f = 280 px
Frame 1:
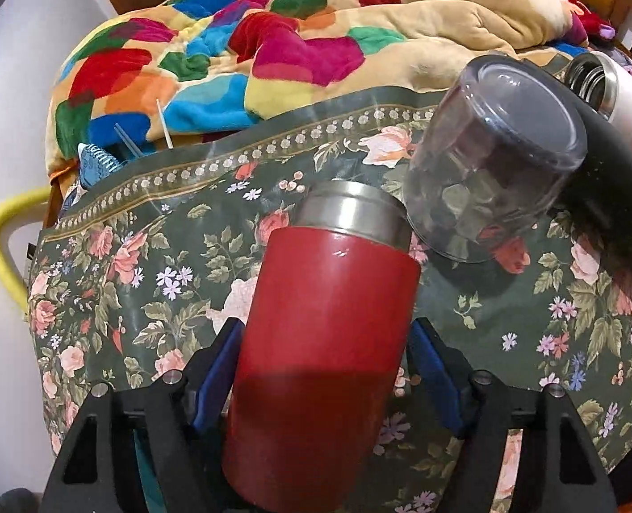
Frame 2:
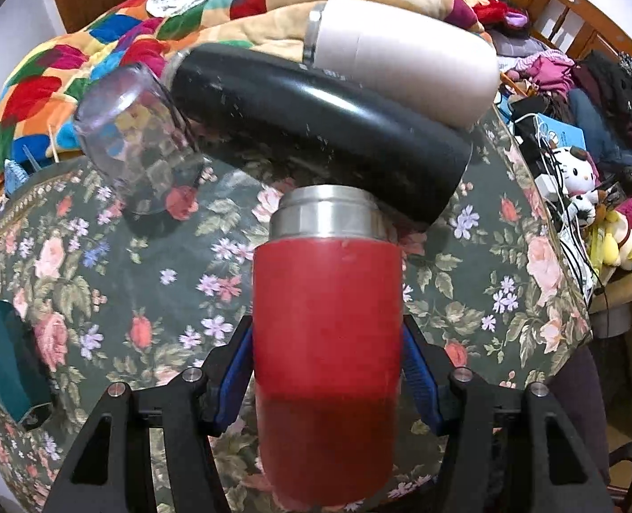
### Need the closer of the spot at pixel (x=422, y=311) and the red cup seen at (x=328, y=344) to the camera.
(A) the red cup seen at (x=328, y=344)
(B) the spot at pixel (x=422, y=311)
A

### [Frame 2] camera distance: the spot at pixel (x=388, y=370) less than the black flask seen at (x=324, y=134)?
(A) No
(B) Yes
B

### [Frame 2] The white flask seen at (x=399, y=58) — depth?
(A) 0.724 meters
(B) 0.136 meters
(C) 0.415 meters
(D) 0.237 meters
B

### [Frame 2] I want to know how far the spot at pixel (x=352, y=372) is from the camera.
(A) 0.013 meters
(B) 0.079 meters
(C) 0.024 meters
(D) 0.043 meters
B

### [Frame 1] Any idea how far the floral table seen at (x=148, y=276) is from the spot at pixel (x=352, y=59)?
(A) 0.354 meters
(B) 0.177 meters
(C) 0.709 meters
A

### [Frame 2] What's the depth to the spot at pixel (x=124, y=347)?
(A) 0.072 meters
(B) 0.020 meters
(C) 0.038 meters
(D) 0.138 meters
D

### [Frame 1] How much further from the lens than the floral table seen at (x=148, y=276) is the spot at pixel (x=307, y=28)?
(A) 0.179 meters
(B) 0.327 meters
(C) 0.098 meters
A

